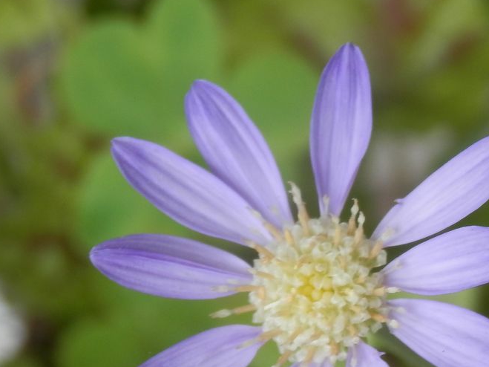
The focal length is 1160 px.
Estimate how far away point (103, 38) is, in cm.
13.4
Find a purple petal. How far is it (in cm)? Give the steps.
Location: (339, 125)
Endpoints: (330, 213), (350, 44)
Apparent size = √((350 − 330)² + (213 − 44)²) = 170 px
Real size ≈ 1.4 cm
Depth = focal length × real size ÷ apparent size = 1160 × 1.4 ÷ 170 = 9.6 cm
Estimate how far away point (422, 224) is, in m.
0.096
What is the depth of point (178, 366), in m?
0.094
